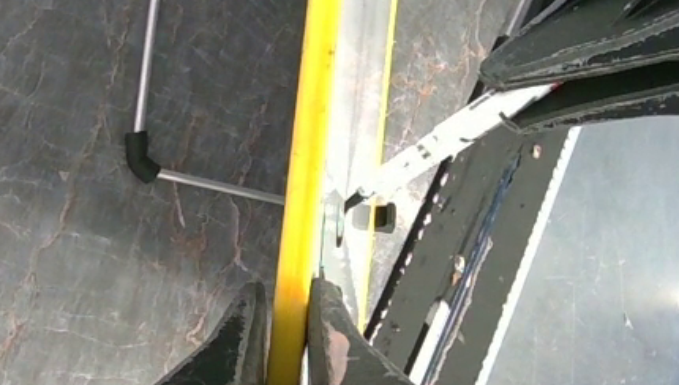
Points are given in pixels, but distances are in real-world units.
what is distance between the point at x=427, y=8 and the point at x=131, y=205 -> 25.9 cm.
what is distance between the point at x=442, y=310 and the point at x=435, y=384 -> 5.2 cm.
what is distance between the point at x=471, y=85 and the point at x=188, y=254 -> 26.5 cm.
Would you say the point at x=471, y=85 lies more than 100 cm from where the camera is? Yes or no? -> No.
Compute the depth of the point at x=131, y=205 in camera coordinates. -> 32.4 cm.
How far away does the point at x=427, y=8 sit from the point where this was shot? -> 47.8 cm.
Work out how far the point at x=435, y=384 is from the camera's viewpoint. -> 47.5 cm.
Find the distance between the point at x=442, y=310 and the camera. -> 48.5 cm.
